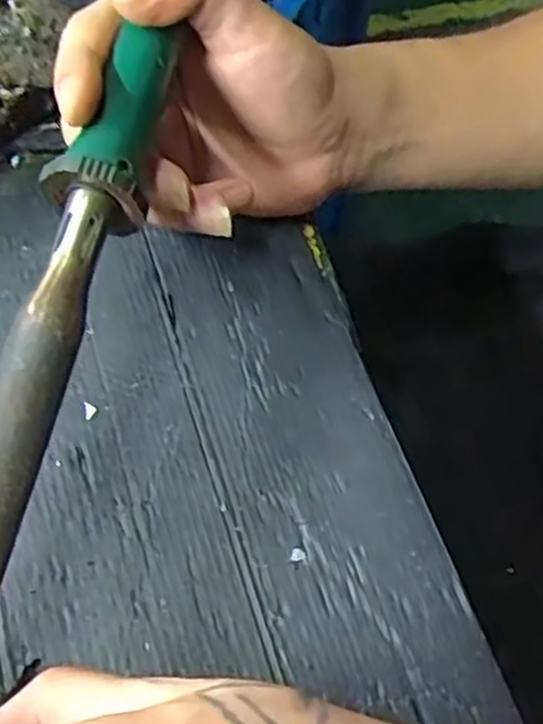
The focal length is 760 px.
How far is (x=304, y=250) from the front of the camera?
323mm

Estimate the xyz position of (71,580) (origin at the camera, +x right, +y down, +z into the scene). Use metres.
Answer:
(-0.065, 0.071, 0.244)

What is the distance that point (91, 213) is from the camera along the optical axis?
23.3cm

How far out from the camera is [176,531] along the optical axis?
0.254 metres

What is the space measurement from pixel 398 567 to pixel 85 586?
0.102 metres

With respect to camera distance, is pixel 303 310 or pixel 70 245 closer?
pixel 70 245

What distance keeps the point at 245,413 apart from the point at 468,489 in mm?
207

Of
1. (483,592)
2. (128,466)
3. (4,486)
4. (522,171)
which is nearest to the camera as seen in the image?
(4,486)

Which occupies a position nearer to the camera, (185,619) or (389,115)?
(185,619)

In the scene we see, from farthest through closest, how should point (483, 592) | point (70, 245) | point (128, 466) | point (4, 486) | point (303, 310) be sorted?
point (483, 592), point (303, 310), point (128, 466), point (70, 245), point (4, 486)

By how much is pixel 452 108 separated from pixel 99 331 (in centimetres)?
17.3

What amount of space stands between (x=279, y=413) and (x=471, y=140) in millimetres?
154

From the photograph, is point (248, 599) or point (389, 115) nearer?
point (248, 599)

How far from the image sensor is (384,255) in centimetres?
50.4

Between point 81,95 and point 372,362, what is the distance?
0.281m

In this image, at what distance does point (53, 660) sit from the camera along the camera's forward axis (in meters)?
0.231

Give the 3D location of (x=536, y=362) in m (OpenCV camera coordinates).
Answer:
(0.154, 0.001, 0.447)

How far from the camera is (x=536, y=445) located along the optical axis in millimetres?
434

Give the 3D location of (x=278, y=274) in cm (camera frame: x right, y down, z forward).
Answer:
(0.3, -3.5, 31.4)

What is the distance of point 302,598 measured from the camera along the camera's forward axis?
24.3cm

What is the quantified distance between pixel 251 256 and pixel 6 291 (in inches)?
3.92

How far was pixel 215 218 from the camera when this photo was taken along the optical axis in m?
0.266

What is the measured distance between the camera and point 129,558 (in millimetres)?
249
